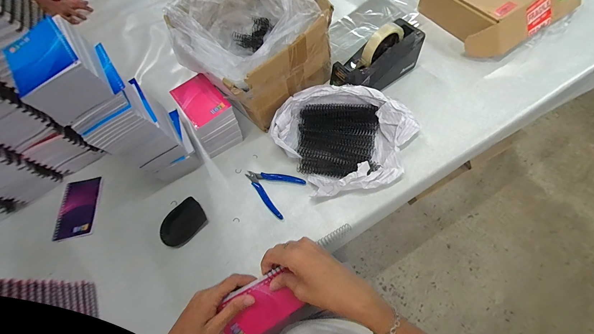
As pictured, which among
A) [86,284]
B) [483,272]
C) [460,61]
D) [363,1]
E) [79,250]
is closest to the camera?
[86,284]

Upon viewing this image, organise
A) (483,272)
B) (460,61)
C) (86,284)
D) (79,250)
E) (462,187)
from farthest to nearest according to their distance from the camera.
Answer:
(462,187), (483,272), (460,61), (79,250), (86,284)

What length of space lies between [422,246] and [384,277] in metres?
0.236

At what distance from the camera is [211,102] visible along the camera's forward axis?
0.521m

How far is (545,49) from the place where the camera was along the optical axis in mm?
613

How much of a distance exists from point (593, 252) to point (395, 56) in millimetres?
1392

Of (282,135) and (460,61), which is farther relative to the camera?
(460,61)

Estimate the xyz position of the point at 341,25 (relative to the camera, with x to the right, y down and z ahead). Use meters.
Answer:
(0.121, -0.387, 0.712)

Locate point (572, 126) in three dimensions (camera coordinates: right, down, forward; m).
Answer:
(1.503, -0.223, 1.424)

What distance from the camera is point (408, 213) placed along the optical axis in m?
1.313

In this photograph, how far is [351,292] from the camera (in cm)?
31.0

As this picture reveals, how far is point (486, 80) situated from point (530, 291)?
1.062 meters

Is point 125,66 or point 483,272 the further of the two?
point 483,272

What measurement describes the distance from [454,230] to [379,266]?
0.404m

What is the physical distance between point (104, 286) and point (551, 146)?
197.2 cm

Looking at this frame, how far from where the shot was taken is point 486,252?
1.195 meters

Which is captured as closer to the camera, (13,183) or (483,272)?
(13,183)

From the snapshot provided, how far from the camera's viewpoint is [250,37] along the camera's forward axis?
64.3cm

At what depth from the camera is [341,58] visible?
66.0 centimetres

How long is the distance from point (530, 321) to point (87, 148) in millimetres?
1654

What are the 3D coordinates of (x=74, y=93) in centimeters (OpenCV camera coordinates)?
(-28.8, -9.6, 33.8)

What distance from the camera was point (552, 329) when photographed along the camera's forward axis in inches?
41.64

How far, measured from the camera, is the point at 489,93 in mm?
563
